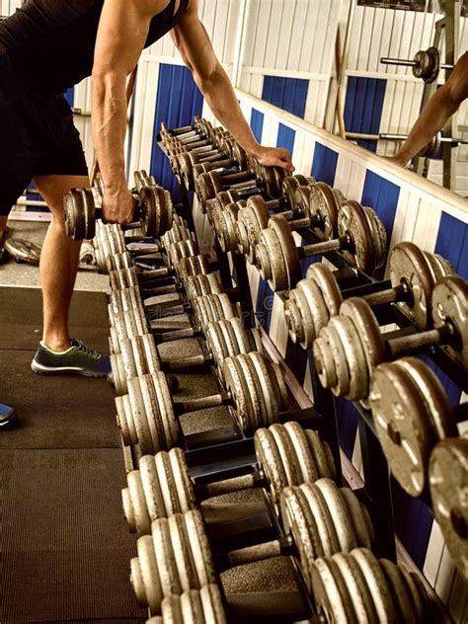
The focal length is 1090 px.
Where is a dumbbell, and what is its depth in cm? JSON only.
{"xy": [302, 540], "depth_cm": 200.5}
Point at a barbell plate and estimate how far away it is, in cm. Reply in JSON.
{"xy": [402, 427], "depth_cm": 176.3}
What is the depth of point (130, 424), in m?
2.452
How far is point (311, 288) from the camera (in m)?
2.147
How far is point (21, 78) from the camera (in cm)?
281.1
